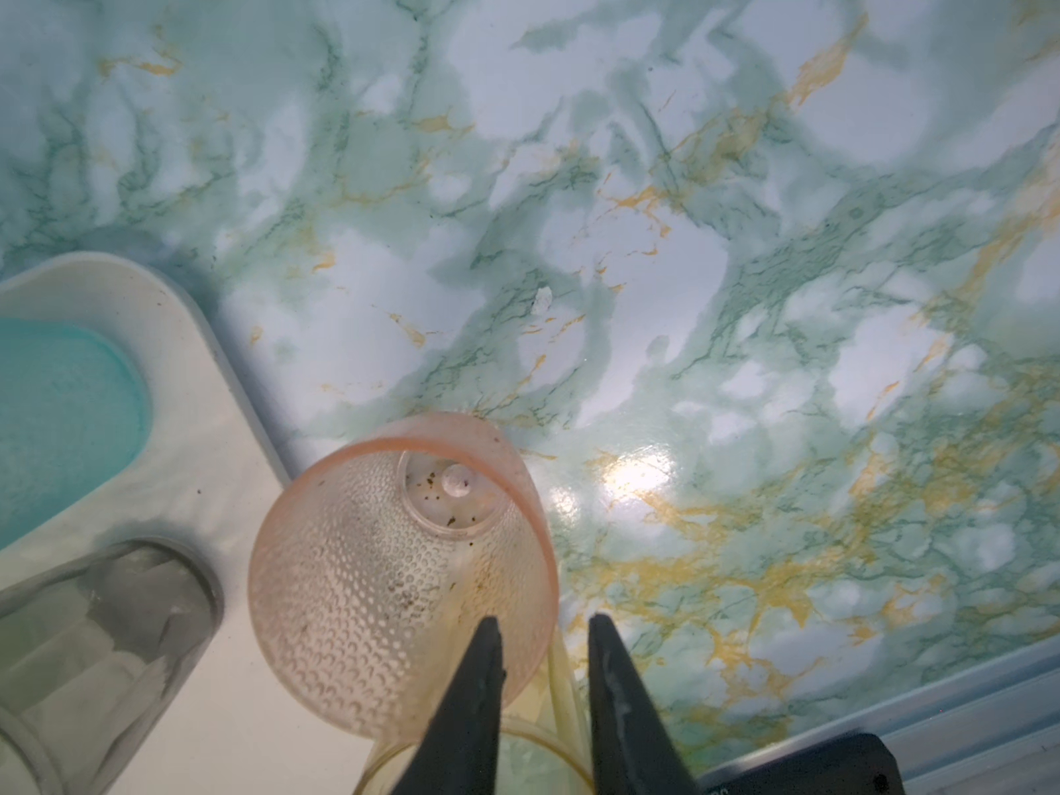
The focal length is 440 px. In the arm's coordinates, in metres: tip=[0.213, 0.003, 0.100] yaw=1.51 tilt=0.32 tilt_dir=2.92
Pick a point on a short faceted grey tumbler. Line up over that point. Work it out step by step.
Short faceted grey tumbler: pixel (19, 697)
Where the gripper would land: (522, 484)
Error right in the image ~ -0.135 m
Error up in the image ~ -0.029 m
Image right, in the arm's axes = (cos(yaw), sin(yaw)) = (cos(1.51), sin(1.51)) = (0.061, 0.998)
Image up, in the arm's axes = (-sin(yaw), cos(yaw)) = (-0.998, 0.061)
Move = error right * image right + error up * image up = -0.135 * (0.061, 0.998) + (-0.029) * (-0.998, 0.061) = (0.021, -0.136) m
Target = tip + move = (0.213, 0.003) + (0.021, -0.136) = (0.234, -0.133) m
Length of the move = sqrt(0.021**2 + (-0.136)**2) = 0.138 m
Lined up before the move (within 0.02 m)? 0.138 >= 0.02, so no
